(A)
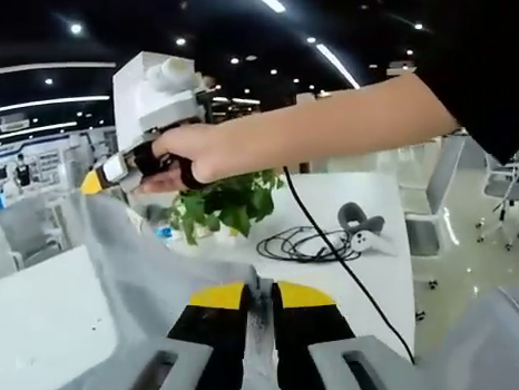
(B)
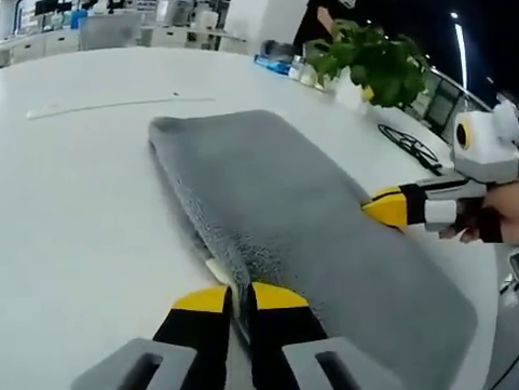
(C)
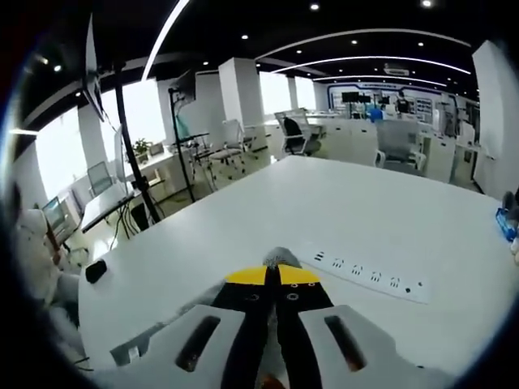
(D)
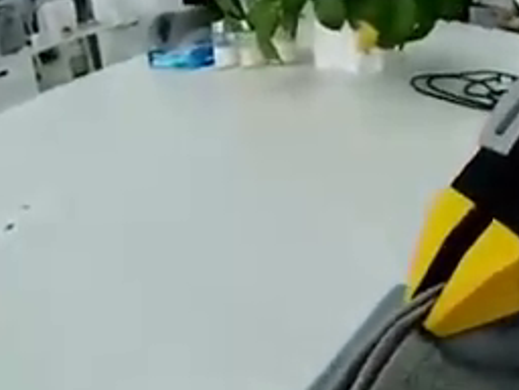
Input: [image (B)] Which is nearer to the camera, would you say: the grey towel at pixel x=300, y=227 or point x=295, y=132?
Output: grey towel at pixel x=300, y=227
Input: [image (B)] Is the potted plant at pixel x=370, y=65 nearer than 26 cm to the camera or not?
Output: No.
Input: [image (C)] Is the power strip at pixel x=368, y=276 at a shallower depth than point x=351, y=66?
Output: Yes.
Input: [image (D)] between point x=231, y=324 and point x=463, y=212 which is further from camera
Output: point x=231, y=324
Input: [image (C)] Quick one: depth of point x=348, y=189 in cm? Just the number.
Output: 55.1
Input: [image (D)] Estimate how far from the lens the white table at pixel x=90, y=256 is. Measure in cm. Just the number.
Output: 28.4
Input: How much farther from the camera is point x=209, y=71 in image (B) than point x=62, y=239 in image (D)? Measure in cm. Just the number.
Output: 19.0
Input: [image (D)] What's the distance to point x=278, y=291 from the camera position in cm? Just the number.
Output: 23.4
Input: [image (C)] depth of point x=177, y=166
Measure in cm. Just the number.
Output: 264.2
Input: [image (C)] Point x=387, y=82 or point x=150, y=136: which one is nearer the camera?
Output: point x=150, y=136
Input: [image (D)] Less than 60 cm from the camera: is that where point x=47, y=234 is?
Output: Yes.
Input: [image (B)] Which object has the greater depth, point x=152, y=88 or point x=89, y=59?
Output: point x=89, y=59
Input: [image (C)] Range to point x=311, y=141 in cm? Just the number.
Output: 234.4
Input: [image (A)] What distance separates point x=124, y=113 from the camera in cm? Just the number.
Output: 315.0
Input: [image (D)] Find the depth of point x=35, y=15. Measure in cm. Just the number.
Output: 287.2
